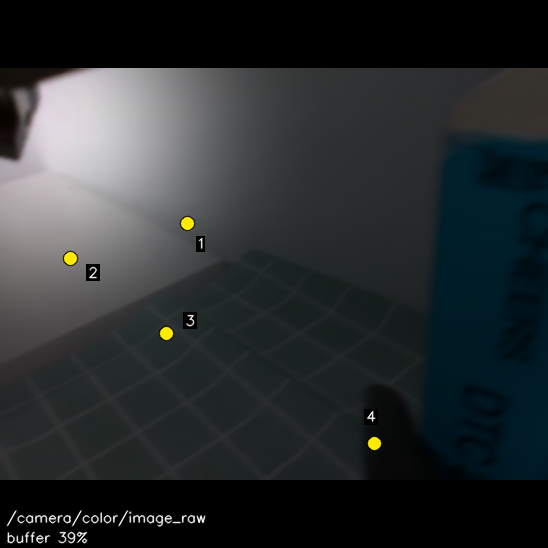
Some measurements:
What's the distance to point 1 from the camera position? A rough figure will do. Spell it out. sixty-seven centimetres
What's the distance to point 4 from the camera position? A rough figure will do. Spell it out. nine centimetres
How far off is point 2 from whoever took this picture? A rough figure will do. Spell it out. sixty-two centimetres
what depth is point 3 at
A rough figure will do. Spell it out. forty-seven centimetres
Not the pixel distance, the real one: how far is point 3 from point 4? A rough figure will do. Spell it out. forty centimetres
